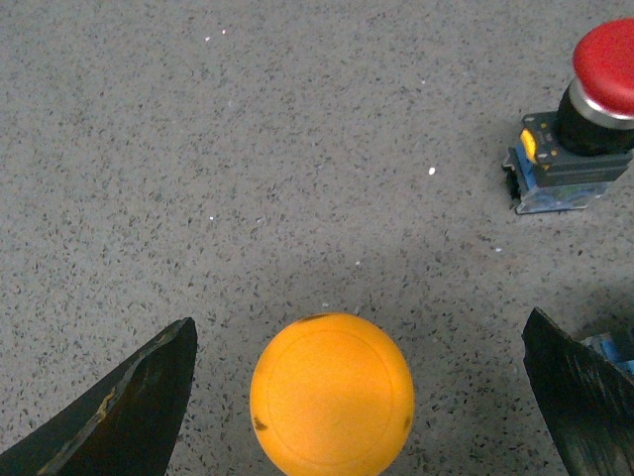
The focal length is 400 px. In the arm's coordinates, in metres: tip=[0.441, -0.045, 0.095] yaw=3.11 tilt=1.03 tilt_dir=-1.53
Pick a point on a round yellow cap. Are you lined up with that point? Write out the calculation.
Round yellow cap: pixel (331, 395)
Going straight down, the gripper lands at: (351, 327)
Offset right in the image ≈ -0.004 m
Offset up in the image ≈ -0.017 m
Image right, in the arm's axes = (cos(yaw), sin(yaw)) = (cos(3.11), sin(3.11)) = (-1.000, 0.032)
Image up, in the arm's axes = (-sin(yaw), cos(yaw)) = (-0.032, -1.000)
Move = offset right · image right + offset up · image up = -0.004 · (-1.000, 0.032) + (-0.017) · (-0.032, -1.000) = (0.005, 0.017) m
Target = tip + move = (0.441, -0.045) + (0.005, 0.017) = (0.446, -0.028) m
Distance to move = √(0.005² + 0.017²) = 0.018 m
Lined up (within 0.02 m)? 0.018 < 0.02, so yes
